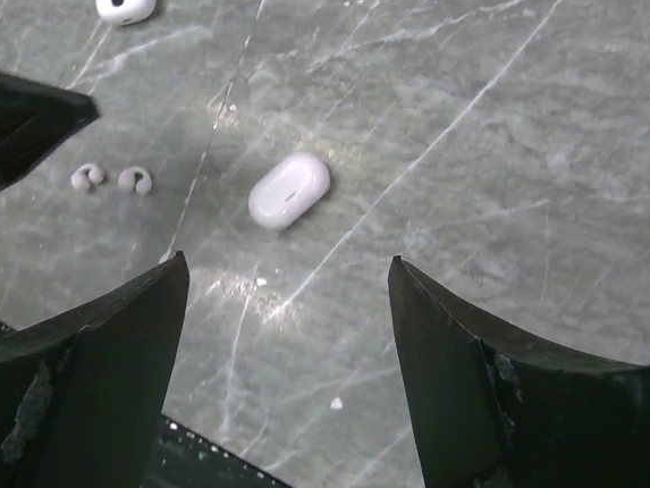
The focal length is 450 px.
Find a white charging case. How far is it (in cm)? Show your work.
Pixel: (297, 182)
Opposite edges: (254, 220), (323, 161)
Apparent size = sqrt((323 - 254)^2 + (220 - 161)^2) = 91 px
True size ≈ 6.7 cm
Distance from the camera = focal length * true size / apparent size = 450 * 6.7 / 91 = 33.1 cm
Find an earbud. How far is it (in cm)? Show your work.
Pixel: (133, 178)
Opposite edges: (119, 176), (152, 184)
Apparent size = sqrt((152 - 119)^2 + (184 - 176)^2) = 34 px
True size ≈ 2.9 cm
Distance from the camera = focal length * true size / apparent size = 450 * 2.9 / 34 = 38.4 cm
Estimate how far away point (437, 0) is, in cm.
33.0
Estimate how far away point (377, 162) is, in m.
0.334
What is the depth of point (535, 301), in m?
0.301
